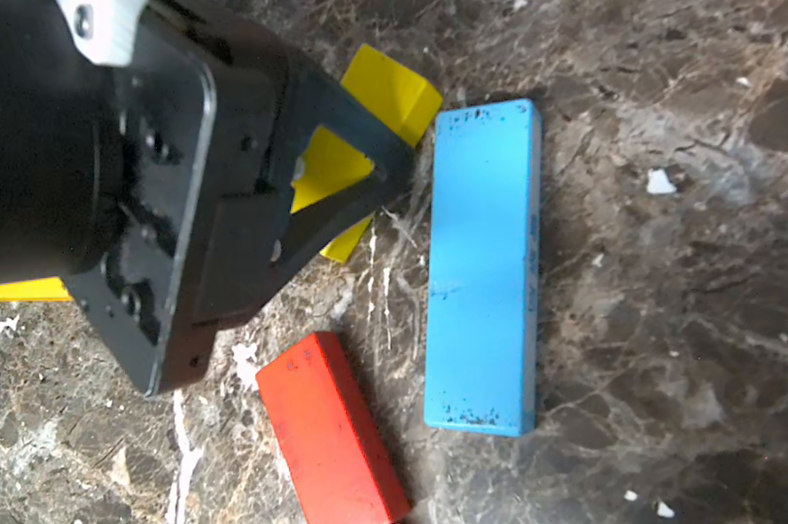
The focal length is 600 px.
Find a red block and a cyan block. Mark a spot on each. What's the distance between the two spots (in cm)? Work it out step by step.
Red block: at (347, 487), depth ~ 18.2 cm
Cyan block: at (483, 262), depth ~ 16.6 cm
Difference in the image plane ~ 7.4 cm
Depth difference = 18.2 - 16.6 = 1.6 cm
Straight-line distance = sqrt(difference in the image plane**2 + depth difference**2) = sqrt(7.4**2 + 1.6**2) = 7.6 cm
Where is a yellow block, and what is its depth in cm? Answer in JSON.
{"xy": [383, 85], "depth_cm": 18.9}
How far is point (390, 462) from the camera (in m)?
0.190
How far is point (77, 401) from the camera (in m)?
0.274
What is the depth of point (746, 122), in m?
0.150
